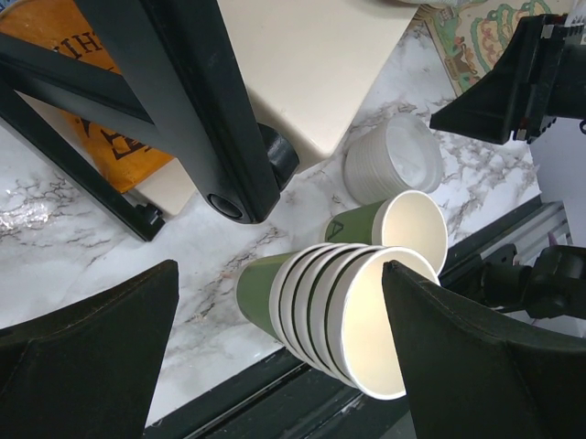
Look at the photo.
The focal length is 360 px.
How far does the hand need to go straight ahead to be even with the lidless green cup at (x=255, y=281) (mm)? Leave out the unit.
Answer: 72
Estimate how far the lidless green cup at (x=255, y=281) sits to the left or right of the gripper tips. (in mm) Leave out the unit. Use signs: + is right.
Answer: -27
